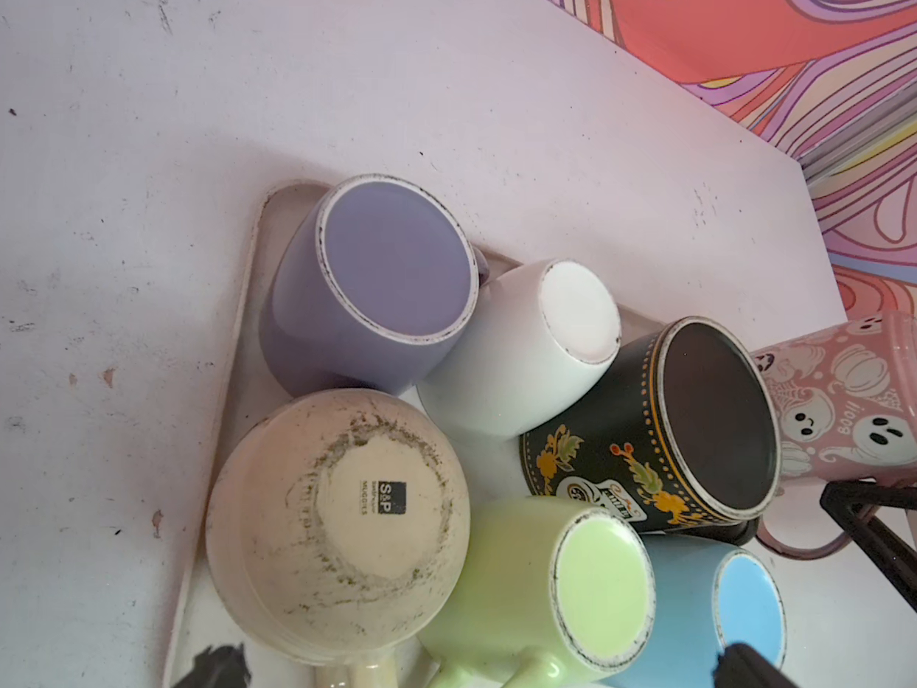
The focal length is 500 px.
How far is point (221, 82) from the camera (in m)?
0.282
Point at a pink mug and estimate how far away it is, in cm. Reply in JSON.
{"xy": [858, 412], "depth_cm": 27.8}
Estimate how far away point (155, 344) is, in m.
0.229
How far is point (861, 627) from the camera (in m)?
0.483
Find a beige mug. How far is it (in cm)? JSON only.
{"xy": [336, 519], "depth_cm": 16.2}
